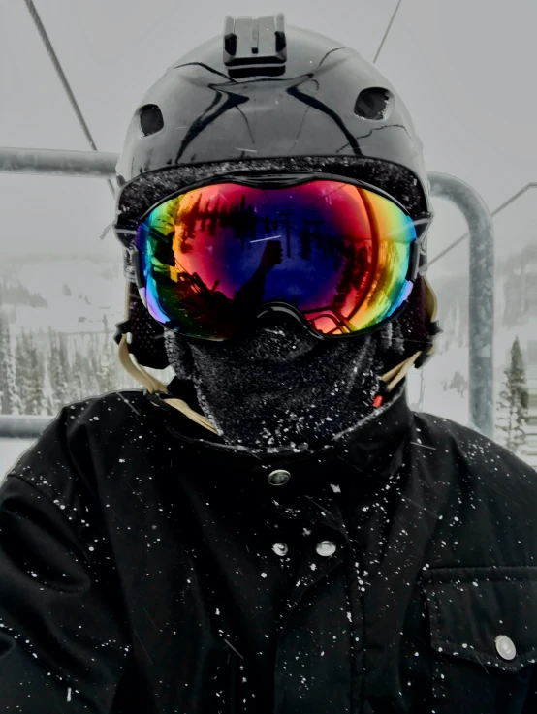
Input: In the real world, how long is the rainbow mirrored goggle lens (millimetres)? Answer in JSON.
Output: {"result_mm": 192}
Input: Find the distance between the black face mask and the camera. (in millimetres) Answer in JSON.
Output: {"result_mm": 430}
